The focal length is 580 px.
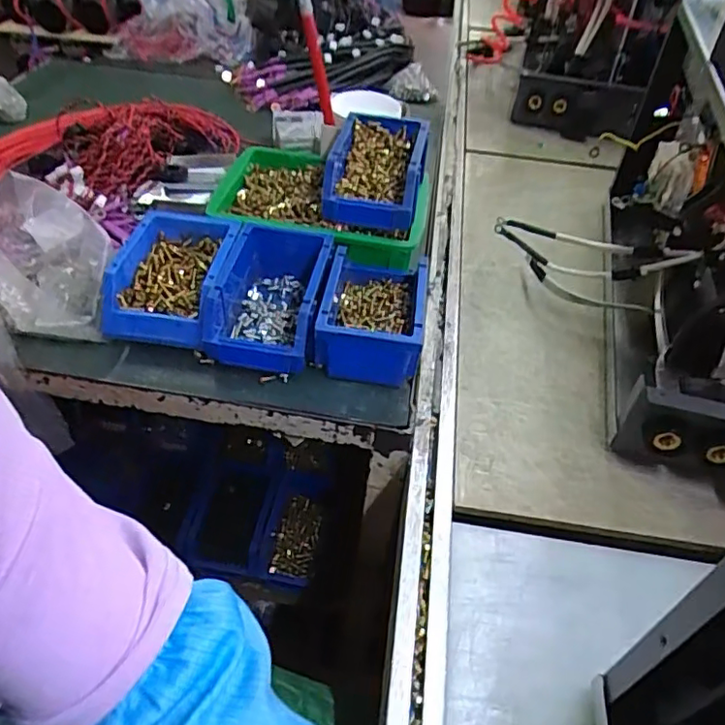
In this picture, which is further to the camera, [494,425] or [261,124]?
[261,124]

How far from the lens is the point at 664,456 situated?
0.543 metres

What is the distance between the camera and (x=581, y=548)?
1.645 ft

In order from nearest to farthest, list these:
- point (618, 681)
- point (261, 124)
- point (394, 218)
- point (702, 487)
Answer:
1. point (618, 681)
2. point (702, 487)
3. point (394, 218)
4. point (261, 124)

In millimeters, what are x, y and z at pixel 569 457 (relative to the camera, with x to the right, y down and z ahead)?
(201, 92, 563)

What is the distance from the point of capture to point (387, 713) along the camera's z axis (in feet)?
1.326

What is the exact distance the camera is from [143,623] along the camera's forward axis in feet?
0.832

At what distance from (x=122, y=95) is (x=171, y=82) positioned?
0.095 meters

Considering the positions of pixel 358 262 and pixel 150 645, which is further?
pixel 358 262

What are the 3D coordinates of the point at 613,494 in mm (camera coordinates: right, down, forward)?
(233, 123, 540)

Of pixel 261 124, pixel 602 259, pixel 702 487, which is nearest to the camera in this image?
pixel 702 487

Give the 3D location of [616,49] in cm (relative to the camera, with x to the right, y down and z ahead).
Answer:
(49.5, -60.8, 112.8)

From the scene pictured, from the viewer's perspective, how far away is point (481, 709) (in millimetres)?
408

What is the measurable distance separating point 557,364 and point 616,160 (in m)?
0.538

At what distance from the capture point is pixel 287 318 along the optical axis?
0.627 metres

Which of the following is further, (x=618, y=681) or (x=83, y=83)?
(x=83, y=83)

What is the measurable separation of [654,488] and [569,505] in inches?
3.63

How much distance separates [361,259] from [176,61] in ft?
2.444

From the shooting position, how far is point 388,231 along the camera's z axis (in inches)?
25.62

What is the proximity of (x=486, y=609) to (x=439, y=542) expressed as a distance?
6.5 cm

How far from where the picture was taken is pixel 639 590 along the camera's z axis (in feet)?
1.560

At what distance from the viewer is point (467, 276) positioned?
0.795 m

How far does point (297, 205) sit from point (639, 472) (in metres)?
0.481
